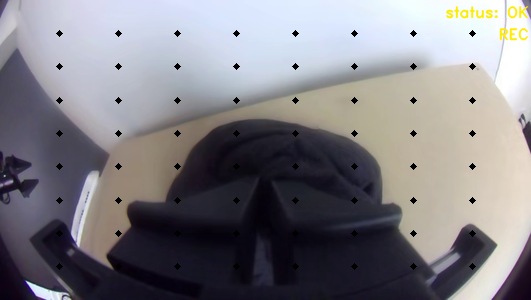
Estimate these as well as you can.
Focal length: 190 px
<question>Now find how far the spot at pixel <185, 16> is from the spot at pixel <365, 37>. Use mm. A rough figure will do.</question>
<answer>384 mm</answer>
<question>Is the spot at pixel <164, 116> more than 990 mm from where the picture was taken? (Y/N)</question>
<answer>N</answer>
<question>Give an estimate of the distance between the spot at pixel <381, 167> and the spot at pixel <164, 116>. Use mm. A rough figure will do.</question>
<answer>673 mm</answer>
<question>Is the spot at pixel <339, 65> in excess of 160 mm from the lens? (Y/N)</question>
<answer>Y</answer>
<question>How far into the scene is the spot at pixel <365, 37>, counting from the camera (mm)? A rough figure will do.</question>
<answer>321 mm</answer>
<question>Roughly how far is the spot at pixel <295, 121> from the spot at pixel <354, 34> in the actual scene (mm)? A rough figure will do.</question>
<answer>228 mm</answer>
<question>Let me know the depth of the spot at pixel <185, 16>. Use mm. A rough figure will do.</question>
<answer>331 mm</answer>
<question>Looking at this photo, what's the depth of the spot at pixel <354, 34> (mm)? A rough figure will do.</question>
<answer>324 mm</answer>
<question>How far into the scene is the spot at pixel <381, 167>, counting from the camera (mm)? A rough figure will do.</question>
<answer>183 mm</answer>
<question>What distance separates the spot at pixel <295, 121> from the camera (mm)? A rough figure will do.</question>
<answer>285 mm</answer>
